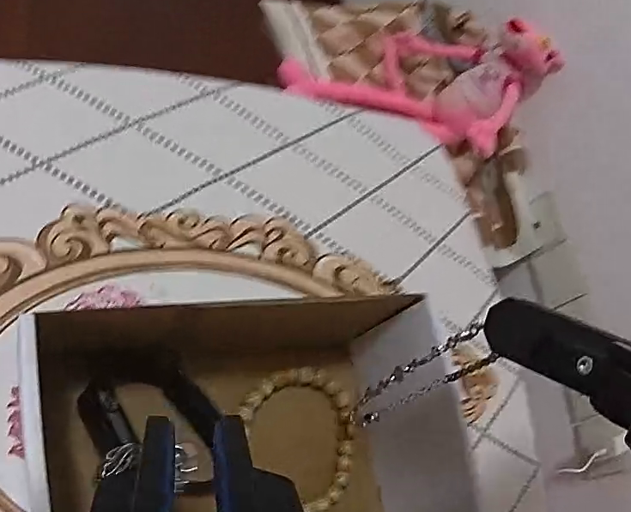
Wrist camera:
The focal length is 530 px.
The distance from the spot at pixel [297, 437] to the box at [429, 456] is 0.069 meters.
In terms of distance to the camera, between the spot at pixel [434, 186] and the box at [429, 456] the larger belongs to the spot at pixel [434, 186].
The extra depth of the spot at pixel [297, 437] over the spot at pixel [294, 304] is 0.046 meters.
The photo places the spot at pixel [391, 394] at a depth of 0.267 meters.
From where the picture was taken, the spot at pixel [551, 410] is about 0.784 meters away.
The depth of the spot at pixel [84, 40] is 0.912 meters.
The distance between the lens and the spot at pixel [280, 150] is 0.347 meters.
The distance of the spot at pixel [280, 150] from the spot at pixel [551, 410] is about 0.682 meters.
